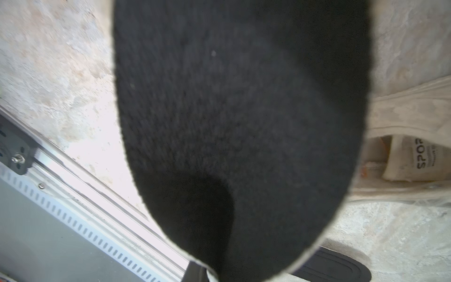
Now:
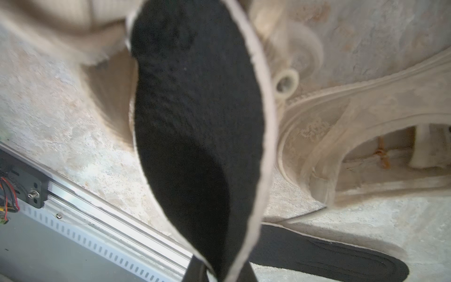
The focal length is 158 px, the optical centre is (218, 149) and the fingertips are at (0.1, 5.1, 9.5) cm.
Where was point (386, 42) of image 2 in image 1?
[376, 69]
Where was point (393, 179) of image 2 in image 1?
[369, 186]
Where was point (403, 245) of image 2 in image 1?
[369, 254]
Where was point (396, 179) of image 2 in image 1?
[371, 187]
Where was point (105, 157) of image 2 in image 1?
[103, 132]
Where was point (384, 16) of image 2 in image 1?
[377, 47]
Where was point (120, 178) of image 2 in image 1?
[116, 156]
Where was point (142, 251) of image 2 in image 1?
[124, 233]
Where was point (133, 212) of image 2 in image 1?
[122, 192]
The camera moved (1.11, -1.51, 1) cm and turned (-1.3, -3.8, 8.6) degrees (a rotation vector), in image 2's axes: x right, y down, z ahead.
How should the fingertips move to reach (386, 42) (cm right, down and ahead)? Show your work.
In image 1: (376, 69)
Lens distortion: small
Without the rotation = (376, 69) rotated by (1.3, 3.8, -8.6) degrees = (385, 33)
Parallax in y = 33 - 42 = -9 px, too small to triangulate
Depth by eye ≈ 13.3 cm
Right of the camera ≈ 14.2 cm
Down from the camera ≈ -8.4 cm
From the fingertips = (right, down, depth) - fingertips = (14.2, -8.4, 13.3) - (0.1, 5.1, 9.5) = (14.1, -13.5, 3.8) cm
Would the fingertips close on that exact spot? no
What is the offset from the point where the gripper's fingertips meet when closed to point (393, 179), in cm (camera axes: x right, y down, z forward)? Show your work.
In image 1: (369, 186)
Lens distortion: small, but non-square pixels can throw off triangulation
Depth by eye ≈ 16.4 cm
Right of the camera ≈ 18.2 cm
Down from the camera ≈ 2.9 cm
From the fingertips = (right, down, depth) - fingertips = (18.2, 2.9, 16.4) - (0.1, 5.1, 9.5) = (18.1, -2.2, 6.9) cm
Would the fingertips close on that exact spot? no
